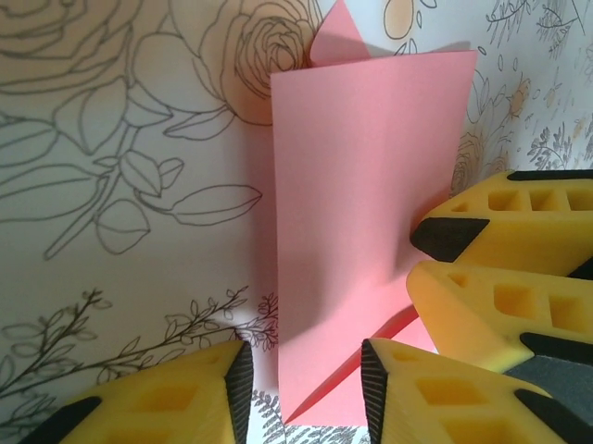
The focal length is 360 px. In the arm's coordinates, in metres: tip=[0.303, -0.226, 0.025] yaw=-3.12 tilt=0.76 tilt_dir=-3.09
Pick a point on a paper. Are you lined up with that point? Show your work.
Paper: at (367, 131)
Spot straight below the gripper: (282, 335)
Error right in the image ≈ 0.029 m
Error up in the image ≈ 0.052 m
Image right, in the arm's axes = (cos(yaw), sin(yaw)) = (cos(-3.12), sin(-3.12)) = (-1.000, -0.022)
Image up, in the arm's axes = (-sin(yaw), cos(yaw)) = (0.022, -1.000)
Move = error right × image right + error up × image up = 0.029 × (-1.000, -0.022) + 0.052 × (0.022, -1.000) = (-0.028, -0.053) m
Goal = tip + move = (0.303, -0.226) + (-0.028, -0.053) = (0.275, -0.279) m
Length of the move = √((-0.028)² + (-0.053)²) = 0.060 m
Lined up (within 0.02 m)? 0.060 ≥ 0.02, so no
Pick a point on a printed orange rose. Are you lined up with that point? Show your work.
Printed orange rose: at (244, 41)
Spot straight below the gripper: (282, 335)
Error right in the image ≈ -0.005 m
Error up in the image ≈ 0.073 m
Image right, in the arm's axes = (cos(yaw), sin(yaw)) = (cos(-3.12), sin(-3.12)) = (-1.000, -0.022)
Image up, in the arm's axes = (-sin(yaw), cos(yaw)) = (0.022, -1.000)
Move = error right × image right + error up × image up = -0.005 × (-1.000, -0.022) + 0.073 × (0.022, -1.000) = (0.007, -0.073) m
Goal = tip + move = (0.303, -0.226) + (0.007, -0.073) = (0.310, -0.299) m
Length of the move = √(0.007² + (-0.073)²) = 0.073 m
Lined up (within 0.02 m)? 0.073 ≥ 0.02, so no
